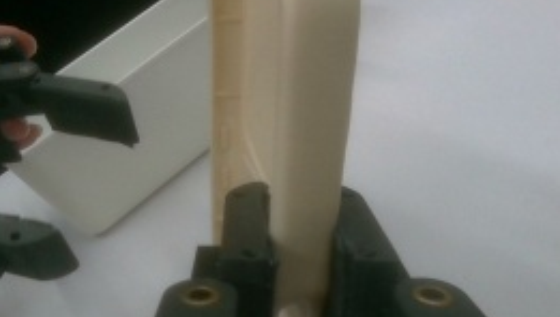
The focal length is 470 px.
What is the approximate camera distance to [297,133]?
0.256 feet

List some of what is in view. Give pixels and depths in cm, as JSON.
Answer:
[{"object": "case wall", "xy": [297, 91], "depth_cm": 7.5}]

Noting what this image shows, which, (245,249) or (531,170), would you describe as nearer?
(245,249)

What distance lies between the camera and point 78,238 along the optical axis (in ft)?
1.181

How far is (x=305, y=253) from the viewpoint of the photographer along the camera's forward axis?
8.5cm

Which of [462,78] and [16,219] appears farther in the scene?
[462,78]

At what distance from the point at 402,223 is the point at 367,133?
8.4cm

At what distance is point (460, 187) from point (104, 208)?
0.245m

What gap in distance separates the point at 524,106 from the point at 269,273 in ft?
0.903

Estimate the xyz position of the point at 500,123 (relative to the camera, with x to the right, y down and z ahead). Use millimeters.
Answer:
(134, -21, 295)

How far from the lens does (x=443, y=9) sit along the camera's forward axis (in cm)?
41.4

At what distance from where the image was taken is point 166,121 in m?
0.345

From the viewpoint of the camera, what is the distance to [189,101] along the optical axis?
35.1 cm

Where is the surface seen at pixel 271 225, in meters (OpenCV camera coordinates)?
(-0.002, 0.013, 0.086)

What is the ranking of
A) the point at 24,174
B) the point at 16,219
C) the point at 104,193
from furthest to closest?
the point at 104,193 → the point at 24,174 → the point at 16,219

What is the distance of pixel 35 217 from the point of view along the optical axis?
40.4 cm

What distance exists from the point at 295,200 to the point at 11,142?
0.648 ft

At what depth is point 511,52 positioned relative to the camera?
342mm
